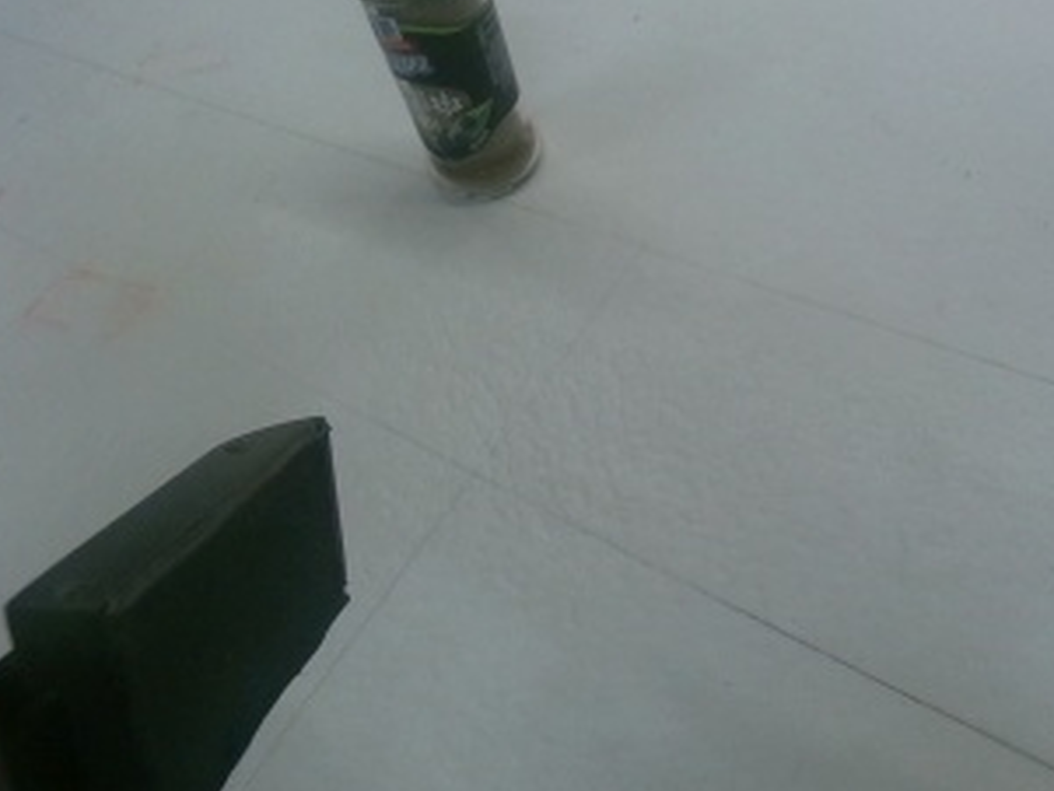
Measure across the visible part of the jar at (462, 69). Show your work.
Real size ≈ 3.5 cm
Opposite edges: (404, 98), (505, 49)
Size in the image = √((505 - 404)² + (98 - 49)²) = 112 px
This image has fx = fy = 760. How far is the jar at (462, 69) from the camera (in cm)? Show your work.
Depth = focal length × real size / size in the image = 760 × 3.5 / 112 = 23.8 cm
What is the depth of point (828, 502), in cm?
19.0
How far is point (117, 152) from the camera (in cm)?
31.8
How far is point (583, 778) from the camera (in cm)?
16.3
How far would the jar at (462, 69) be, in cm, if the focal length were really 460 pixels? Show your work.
Depth = focal length × real size / size in the image = 460 × 3.5 / 112 = 14.4 cm
